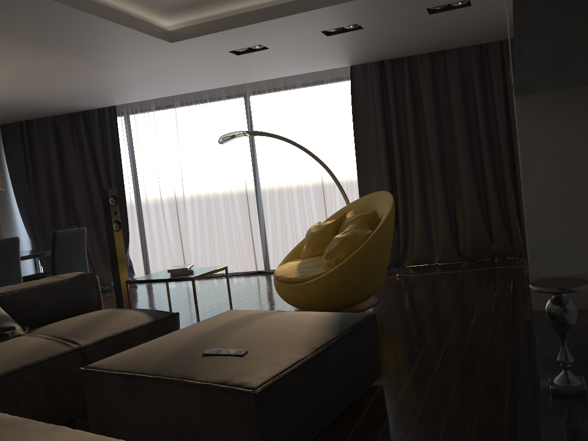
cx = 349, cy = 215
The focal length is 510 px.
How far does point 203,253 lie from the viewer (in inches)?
283

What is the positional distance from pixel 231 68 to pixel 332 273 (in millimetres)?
2836

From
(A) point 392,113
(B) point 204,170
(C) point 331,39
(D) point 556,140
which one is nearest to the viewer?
(D) point 556,140

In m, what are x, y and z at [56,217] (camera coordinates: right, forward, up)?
(-4.33, 7.46, -0.03)

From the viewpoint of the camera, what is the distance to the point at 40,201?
752 cm

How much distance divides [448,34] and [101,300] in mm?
3992

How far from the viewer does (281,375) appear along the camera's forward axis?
1989mm

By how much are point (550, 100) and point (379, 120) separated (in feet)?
11.7

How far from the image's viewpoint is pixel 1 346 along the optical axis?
2.64 m

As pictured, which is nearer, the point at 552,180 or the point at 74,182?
the point at 552,180

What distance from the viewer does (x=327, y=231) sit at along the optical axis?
475 cm

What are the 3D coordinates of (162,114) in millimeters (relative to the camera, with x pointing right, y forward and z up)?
(-2646, 7160, 1431)

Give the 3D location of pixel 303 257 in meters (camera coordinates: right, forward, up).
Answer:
(-0.45, 4.94, -0.41)

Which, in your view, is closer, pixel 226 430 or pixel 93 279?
pixel 226 430

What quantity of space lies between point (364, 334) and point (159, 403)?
1.02 metres

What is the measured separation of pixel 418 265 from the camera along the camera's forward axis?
249 inches

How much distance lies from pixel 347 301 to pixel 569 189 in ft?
6.72

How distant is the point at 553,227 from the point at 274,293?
3.58 metres

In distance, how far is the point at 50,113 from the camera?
6864 millimetres

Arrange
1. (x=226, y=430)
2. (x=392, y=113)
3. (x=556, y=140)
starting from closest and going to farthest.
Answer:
(x=226, y=430), (x=556, y=140), (x=392, y=113)

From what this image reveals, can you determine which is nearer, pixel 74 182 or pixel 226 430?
pixel 226 430

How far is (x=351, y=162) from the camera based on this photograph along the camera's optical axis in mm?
6580

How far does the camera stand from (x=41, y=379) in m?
2.50
